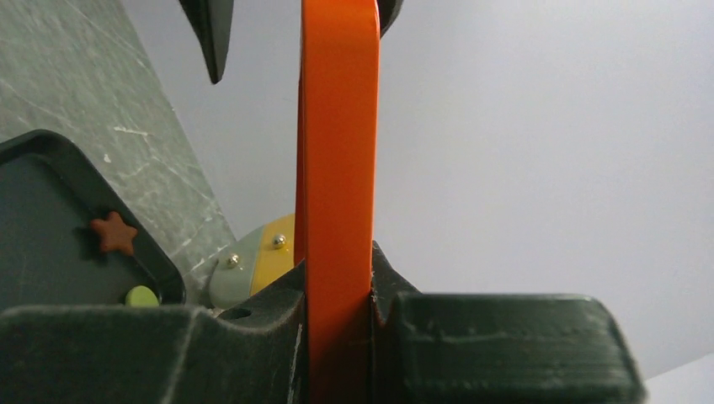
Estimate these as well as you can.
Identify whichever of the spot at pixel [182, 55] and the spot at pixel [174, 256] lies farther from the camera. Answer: The spot at pixel [182, 55].
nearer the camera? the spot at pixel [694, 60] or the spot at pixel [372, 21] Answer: The spot at pixel [372, 21].
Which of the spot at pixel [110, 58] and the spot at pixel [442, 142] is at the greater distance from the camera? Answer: The spot at pixel [442, 142].
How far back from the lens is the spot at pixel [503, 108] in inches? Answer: 29.0 in.
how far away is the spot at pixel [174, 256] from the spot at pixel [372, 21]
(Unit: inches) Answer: 20.8 in.
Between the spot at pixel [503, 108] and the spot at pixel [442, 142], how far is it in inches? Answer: 5.5 in.
